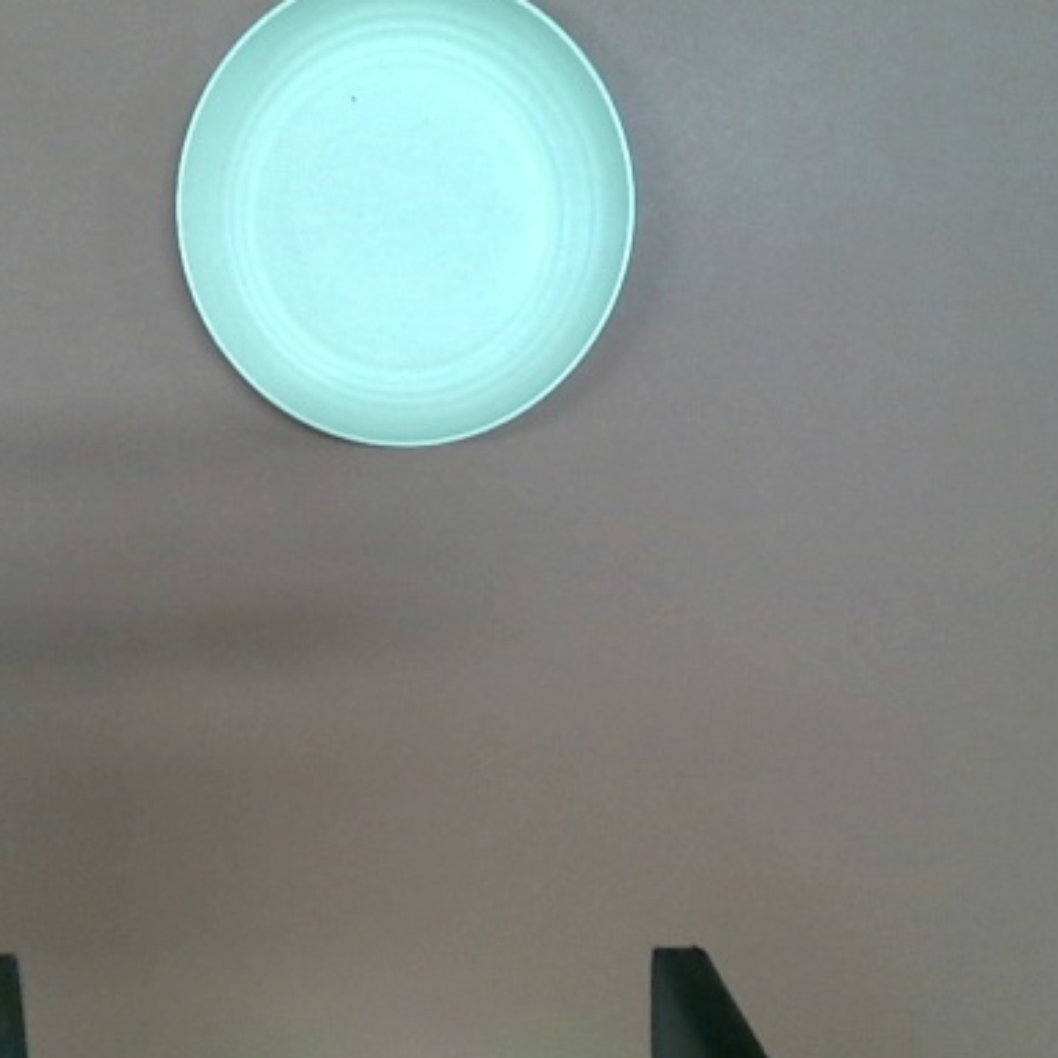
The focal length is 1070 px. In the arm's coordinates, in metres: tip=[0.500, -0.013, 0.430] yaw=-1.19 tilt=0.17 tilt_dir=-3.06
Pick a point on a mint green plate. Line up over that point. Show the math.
Mint green plate: pixel (405, 190)
Spot straight below the gripper: (417, 478)
Gap right in the picture: about -0.004 m
Gap up in the picture: about 0.145 m
Picture right, in the arm's axes = (cos(yaw), sin(yaw)) = (cos(-1.19), sin(-1.19)) = (0.372, -0.928)
Picture up, in the arm's axes = (-sin(yaw), cos(yaw)) = (0.928, 0.372)
Move = gap right * picture right + gap up * picture up = -0.004 * (0.372, -0.928) + 0.145 * (0.928, 0.372) = (0.133, 0.058) m
Target = tip + move = (0.500, -0.013) + (0.133, 0.058) = (0.633, 0.045) m
Length of the move = sqrt(0.133^2 + 0.058^2) = 0.145 m
Lined up before moving (within 0.02 m)? 0.145 >= 0.02, so no
